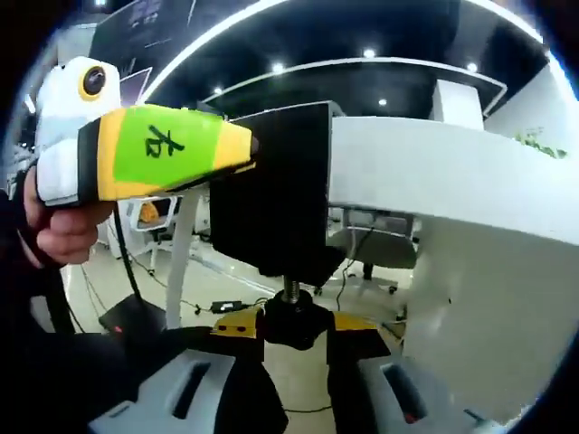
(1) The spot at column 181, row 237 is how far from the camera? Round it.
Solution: I'd say 21 inches.
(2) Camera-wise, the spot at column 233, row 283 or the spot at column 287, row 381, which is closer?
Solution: The spot at column 287, row 381 is nearer.
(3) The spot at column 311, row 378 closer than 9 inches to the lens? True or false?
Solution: false
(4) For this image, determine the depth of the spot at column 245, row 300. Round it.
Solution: It's 42 inches away.
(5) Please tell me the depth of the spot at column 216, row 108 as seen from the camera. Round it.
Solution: Approximately 166 inches.
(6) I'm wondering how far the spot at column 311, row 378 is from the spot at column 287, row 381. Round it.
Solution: approx 4 inches
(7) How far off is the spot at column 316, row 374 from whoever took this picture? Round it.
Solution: 23 inches or so.
